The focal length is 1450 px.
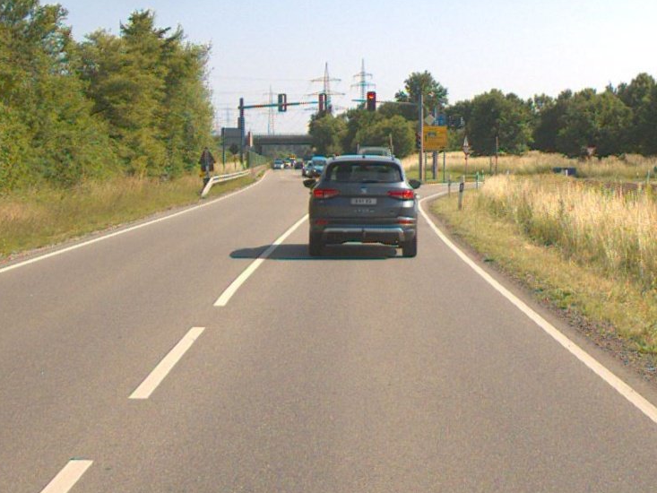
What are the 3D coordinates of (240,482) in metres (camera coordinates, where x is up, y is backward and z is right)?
(-1.07, -7.02, -0.42)

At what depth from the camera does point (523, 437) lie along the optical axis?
26.7 feet

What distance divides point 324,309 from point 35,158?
2731 cm

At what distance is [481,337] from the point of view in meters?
12.8

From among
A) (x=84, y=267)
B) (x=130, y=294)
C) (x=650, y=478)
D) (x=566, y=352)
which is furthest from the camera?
(x=84, y=267)

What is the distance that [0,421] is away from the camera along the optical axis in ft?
28.4

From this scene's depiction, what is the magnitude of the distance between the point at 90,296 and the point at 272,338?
4279 mm

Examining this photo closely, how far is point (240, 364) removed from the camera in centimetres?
1097

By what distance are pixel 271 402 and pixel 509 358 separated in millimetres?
2767

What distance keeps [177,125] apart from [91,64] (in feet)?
46.2

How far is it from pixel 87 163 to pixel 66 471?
125 ft

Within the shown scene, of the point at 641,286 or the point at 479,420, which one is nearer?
the point at 479,420

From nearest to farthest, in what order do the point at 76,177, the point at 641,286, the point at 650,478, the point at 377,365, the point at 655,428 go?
1. the point at 650,478
2. the point at 655,428
3. the point at 377,365
4. the point at 641,286
5. the point at 76,177

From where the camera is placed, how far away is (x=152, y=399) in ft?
30.9

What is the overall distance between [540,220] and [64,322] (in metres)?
20.3

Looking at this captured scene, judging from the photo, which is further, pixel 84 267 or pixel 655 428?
pixel 84 267

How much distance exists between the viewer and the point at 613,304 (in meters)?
15.9

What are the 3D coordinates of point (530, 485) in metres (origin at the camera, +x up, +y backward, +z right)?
(-1.09, -6.97, 0.97)

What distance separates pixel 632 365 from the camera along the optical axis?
1113cm

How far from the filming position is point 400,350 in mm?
11867

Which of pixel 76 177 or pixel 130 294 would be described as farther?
pixel 76 177

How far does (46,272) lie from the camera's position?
19.5 m

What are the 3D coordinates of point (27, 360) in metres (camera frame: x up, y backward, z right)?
(-0.82, -11.12, -2.27)
